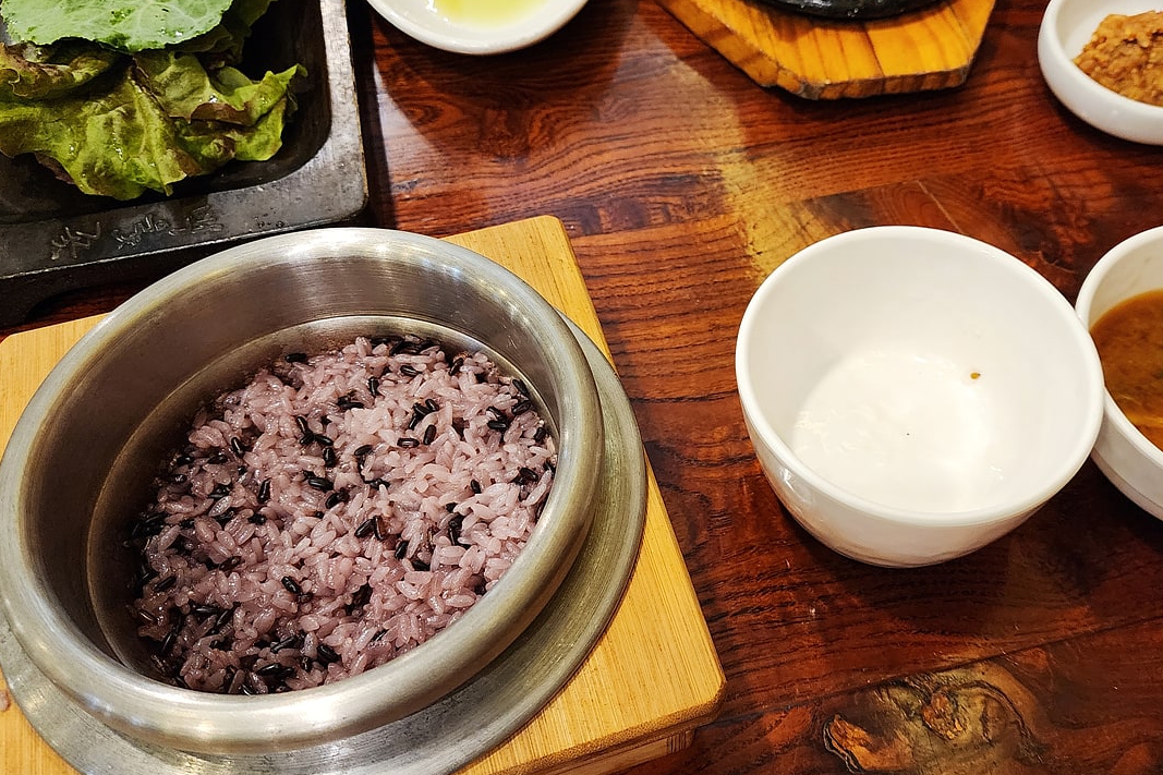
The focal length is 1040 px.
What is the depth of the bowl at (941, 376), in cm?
34.1
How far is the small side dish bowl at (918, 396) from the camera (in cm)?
34.1
